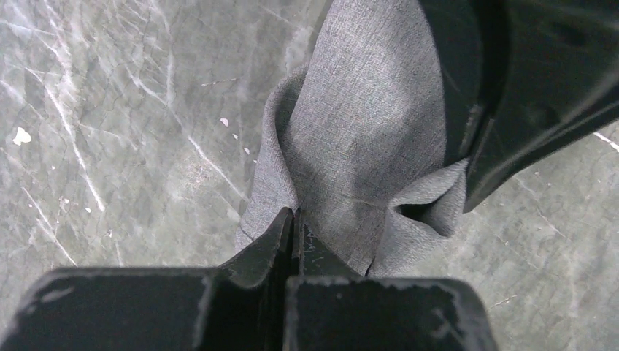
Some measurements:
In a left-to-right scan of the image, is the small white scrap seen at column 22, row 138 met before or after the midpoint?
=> before
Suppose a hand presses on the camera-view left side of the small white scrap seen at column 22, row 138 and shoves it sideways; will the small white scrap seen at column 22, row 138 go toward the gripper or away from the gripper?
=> toward the gripper
